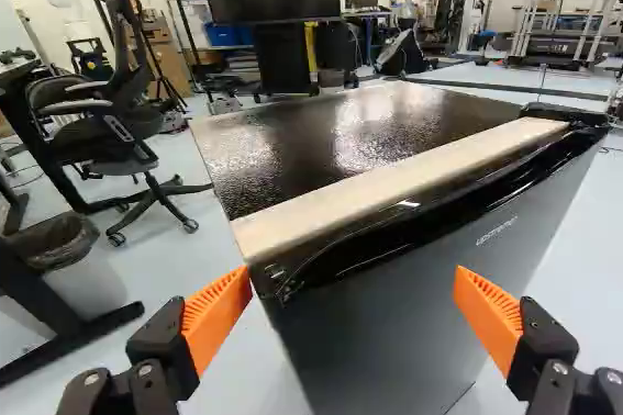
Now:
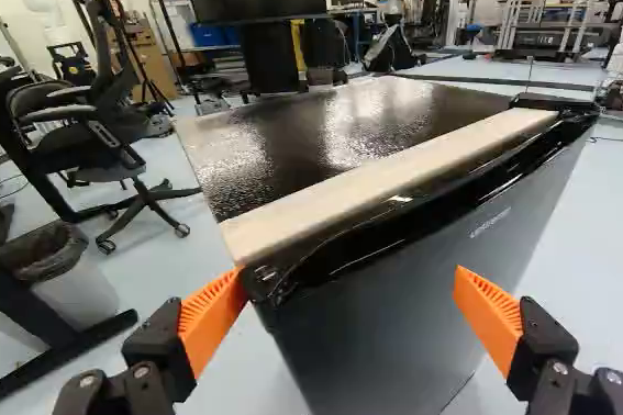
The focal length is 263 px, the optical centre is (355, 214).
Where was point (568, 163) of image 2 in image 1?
[578, 173]
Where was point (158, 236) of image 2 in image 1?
[167, 231]
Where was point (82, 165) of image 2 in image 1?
[97, 158]
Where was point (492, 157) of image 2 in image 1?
[500, 166]
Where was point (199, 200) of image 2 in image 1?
[209, 196]
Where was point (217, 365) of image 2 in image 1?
[220, 361]
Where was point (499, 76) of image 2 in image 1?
[511, 83]
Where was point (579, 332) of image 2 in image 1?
[584, 344]
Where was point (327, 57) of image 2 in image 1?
[340, 60]
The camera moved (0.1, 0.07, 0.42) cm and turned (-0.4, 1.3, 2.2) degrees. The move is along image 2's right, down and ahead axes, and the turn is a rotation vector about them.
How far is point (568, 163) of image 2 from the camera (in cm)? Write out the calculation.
Match in image 1: (578, 173)
Lens distortion: small
Corrected for the turn = (578, 173) rotated by (0.4, -1.3, -2.2) degrees = (566, 164)
Shift in x = 566 - 568 = -2 px, too small to triangulate
Estimated depth ≈ 34.1 cm
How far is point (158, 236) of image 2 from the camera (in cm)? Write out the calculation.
Match in image 1: (167, 231)
Lens distortion: small
Corrected for the turn = (167, 231) rotated by (0.4, -1.3, -2.2) degrees = (159, 237)
Shift in x = 159 - 158 = 1 px, too small to triangulate
Estimated depth ≈ 140.6 cm
